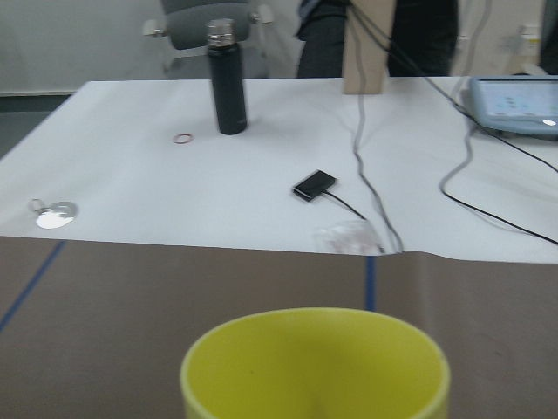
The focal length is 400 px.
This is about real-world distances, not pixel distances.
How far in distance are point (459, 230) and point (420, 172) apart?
0.14 meters

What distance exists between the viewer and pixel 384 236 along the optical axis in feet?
1.65

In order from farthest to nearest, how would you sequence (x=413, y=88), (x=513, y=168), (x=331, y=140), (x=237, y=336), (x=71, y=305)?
(x=413, y=88)
(x=331, y=140)
(x=513, y=168)
(x=71, y=305)
(x=237, y=336)

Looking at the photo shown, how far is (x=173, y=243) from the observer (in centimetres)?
51.5

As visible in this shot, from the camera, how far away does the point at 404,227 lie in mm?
514

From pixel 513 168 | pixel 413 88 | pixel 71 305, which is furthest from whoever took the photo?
pixel 413 88

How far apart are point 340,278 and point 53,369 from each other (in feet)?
1.00

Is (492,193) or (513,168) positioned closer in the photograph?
(492,193)

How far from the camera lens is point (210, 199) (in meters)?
0.59

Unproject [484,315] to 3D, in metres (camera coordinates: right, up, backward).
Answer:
(0.207, -0.105, -0.408)

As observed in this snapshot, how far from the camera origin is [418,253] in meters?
0.47

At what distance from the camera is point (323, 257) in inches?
18.77

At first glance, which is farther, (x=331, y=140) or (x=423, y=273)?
(x=331, y=140)

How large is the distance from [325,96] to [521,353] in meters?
0.58

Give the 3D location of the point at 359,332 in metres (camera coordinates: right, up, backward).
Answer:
(0.031, -0.046, -0.154)

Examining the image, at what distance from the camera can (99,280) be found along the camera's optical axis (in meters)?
0.47

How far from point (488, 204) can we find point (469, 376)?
261 mm

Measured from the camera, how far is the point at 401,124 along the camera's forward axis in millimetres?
723

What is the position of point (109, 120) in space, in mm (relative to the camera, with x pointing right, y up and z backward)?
(-329, 175, -785)

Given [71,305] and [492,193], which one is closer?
[71,305]

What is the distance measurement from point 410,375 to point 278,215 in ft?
1.34

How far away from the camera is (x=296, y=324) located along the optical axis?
0.15 meters

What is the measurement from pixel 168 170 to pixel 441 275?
0.44 m
